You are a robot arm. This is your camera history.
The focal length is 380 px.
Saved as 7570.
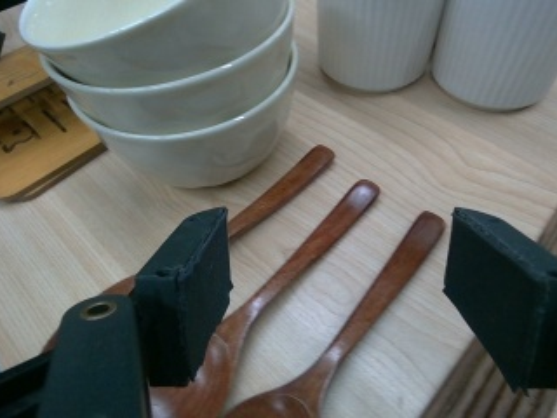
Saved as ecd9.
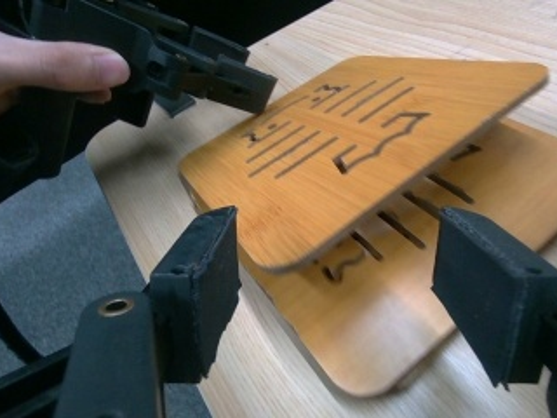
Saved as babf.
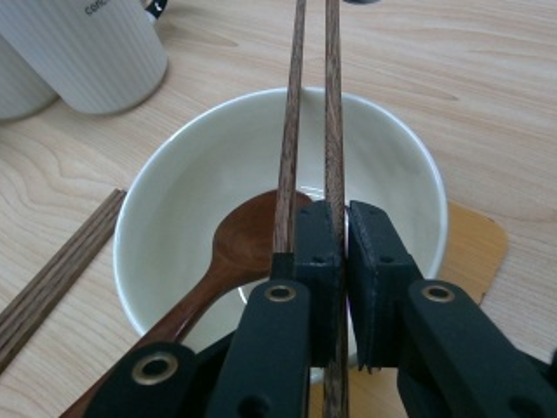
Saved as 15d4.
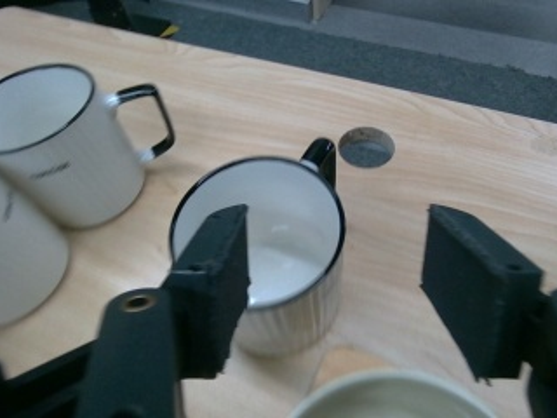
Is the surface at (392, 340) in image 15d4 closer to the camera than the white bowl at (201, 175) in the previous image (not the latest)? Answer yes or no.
No
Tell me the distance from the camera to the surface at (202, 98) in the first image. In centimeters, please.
15.8
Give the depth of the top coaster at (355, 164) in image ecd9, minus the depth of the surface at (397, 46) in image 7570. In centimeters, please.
-9.6
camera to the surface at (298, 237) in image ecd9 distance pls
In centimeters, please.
12.4
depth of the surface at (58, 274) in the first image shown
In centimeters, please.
20.9
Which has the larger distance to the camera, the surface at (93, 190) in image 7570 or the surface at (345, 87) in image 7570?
surface at (345, 87) in image 7570
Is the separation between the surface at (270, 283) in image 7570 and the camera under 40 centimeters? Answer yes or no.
Yes
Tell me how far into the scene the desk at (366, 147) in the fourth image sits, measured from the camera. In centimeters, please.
33.6
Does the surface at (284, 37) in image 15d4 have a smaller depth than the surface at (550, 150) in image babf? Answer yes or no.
No
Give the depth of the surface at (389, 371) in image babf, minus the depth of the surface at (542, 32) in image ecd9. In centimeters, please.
-6.3
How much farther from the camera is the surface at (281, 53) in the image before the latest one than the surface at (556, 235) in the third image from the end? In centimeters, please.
15.8
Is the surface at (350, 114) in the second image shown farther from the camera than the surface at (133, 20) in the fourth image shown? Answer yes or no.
No
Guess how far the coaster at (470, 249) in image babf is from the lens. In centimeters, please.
17.7
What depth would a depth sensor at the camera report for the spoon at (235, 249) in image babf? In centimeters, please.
15.6
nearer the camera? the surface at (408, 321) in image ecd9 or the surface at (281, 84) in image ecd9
surface at (408, 321) in image ecd9
